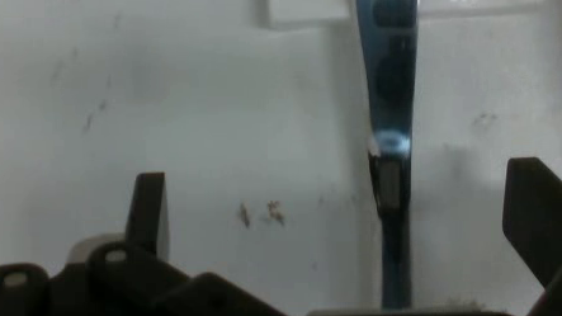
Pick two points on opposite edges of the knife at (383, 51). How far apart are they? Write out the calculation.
True span ≈ 1.4 cm
Opposite edges: (362, 51), (416, 51)
Span in the image = 416 - 362 = 54 px
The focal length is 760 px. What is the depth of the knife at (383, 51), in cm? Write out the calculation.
Distance from the camera = focal length × true span / span in the image = 760 × 1.4 / 54 = 19.7 cm
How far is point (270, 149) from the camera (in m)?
0.23
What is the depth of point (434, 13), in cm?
20.7
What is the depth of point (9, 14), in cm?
25.0
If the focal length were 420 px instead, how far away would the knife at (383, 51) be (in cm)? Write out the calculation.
Distance from the camera = focal length × true span / span in the image = 420 × 1.4 / 54 = 10.9 cm
